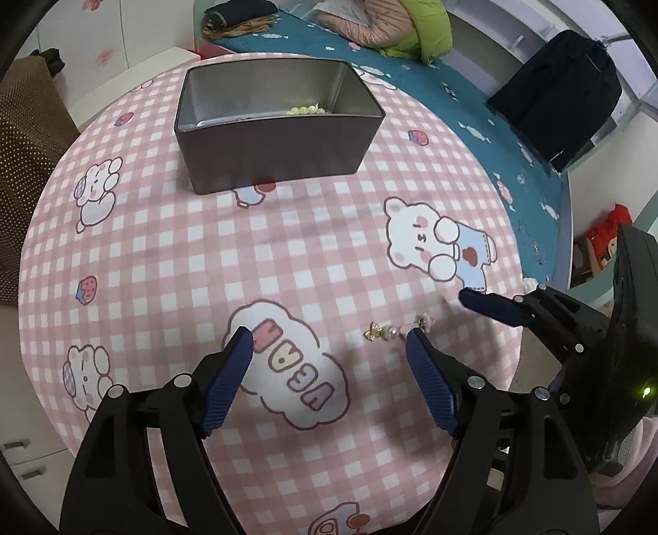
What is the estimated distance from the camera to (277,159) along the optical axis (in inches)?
6.63

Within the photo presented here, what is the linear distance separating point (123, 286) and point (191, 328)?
0.065 m

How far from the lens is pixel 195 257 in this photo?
0.521 feet

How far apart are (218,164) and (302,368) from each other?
0.147 metres

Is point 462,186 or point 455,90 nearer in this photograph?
point 462,186

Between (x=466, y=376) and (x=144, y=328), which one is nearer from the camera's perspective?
(x=466, y=376)

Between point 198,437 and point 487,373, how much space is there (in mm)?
226

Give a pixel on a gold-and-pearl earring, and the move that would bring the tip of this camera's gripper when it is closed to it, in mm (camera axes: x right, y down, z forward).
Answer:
(381, 332), offset (36, 13, 41)

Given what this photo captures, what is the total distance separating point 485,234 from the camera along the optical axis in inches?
9.11

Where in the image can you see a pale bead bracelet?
(306, 110)

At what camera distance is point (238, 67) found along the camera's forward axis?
0.154m

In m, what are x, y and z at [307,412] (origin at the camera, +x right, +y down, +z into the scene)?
(-0.014, 0.095, 0.143)

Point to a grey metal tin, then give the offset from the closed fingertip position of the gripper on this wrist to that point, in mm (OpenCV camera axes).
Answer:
(272,124), offset (-35, -120, 4)

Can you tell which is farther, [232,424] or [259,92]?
[259,92]

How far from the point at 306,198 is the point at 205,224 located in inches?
3.18

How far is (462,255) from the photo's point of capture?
21.3cm

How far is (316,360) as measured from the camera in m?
0.156

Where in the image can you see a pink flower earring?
(424, 323)

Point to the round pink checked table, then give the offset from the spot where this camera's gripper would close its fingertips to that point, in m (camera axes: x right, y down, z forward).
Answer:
(165,247), offset (-0.119, -0.047, 0.024)

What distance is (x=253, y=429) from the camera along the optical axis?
0.430ft

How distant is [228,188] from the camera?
0.591ft

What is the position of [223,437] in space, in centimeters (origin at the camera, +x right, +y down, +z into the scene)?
(-6.8, 11.1, 12.4)
